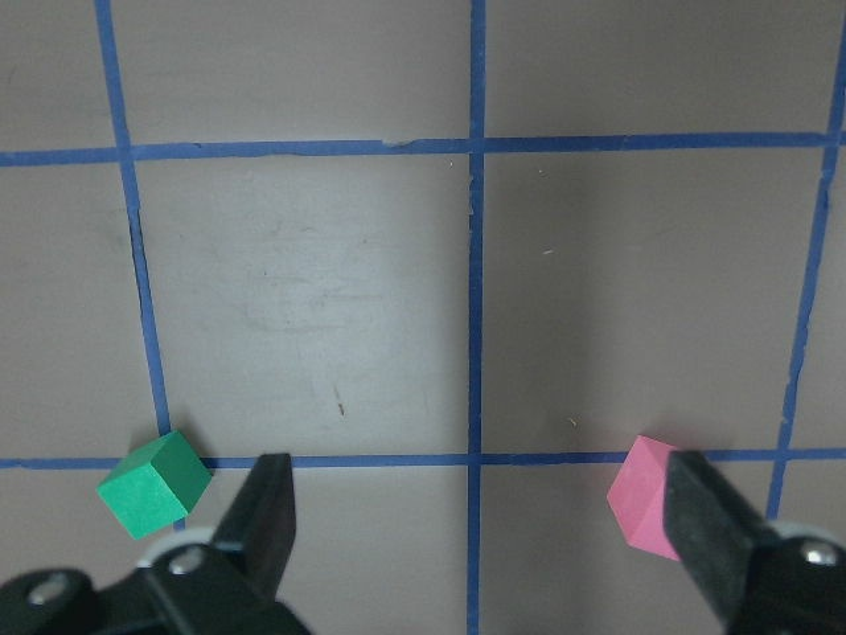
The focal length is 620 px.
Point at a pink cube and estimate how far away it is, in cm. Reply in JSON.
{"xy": [636, 495], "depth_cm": 44.5}
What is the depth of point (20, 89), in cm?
40.6
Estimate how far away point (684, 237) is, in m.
0.43
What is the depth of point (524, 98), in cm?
40.7
